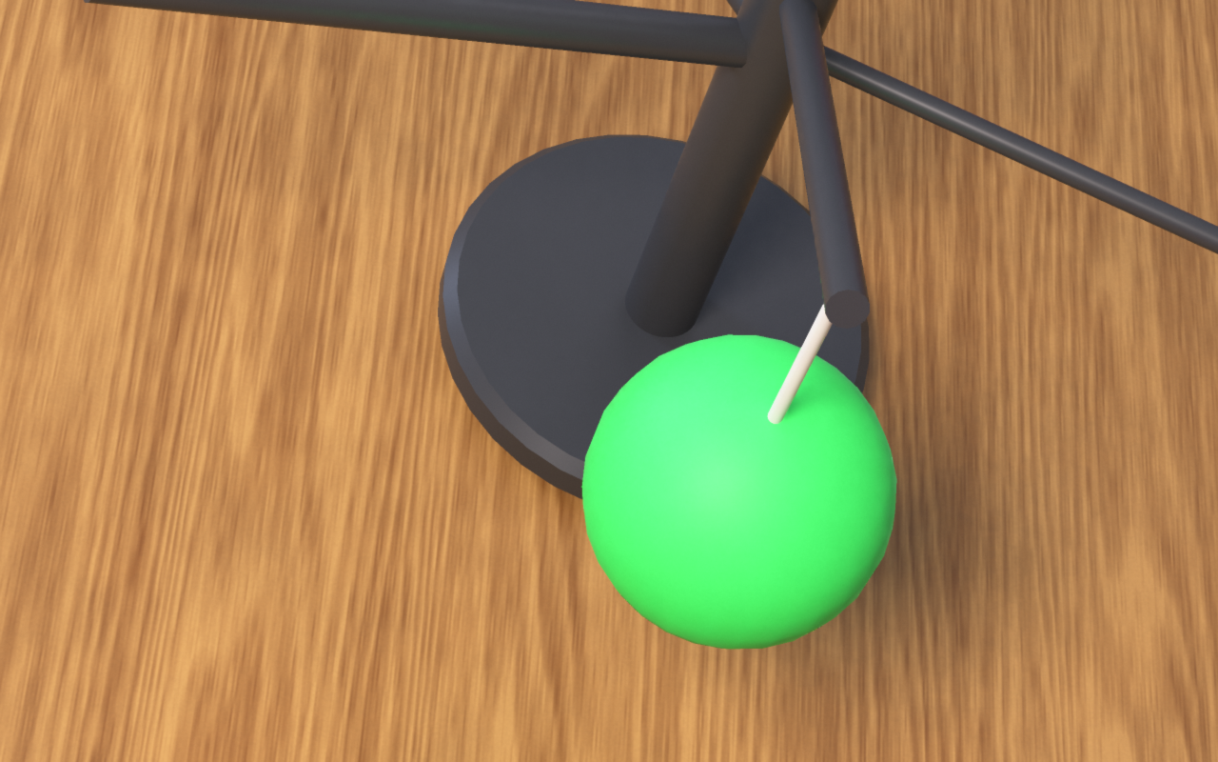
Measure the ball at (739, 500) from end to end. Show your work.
True span ~ 6.1 cm
Edge pixels: (739, 335), (739, 648)
Apparent span = 648 - 335 = 313 px
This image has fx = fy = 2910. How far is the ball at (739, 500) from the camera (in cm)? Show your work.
Distance = focal length * true span / apparent span = 2910 * 6.1 / 313 = 56.7 cm
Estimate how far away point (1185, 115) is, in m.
0.813
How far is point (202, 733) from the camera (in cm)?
65.2
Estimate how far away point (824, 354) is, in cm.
72.6
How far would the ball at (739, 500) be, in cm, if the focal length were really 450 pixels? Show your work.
Distance = focal length * true span / apparent span = 450 * 6.1 / 313 = 8.8 cm
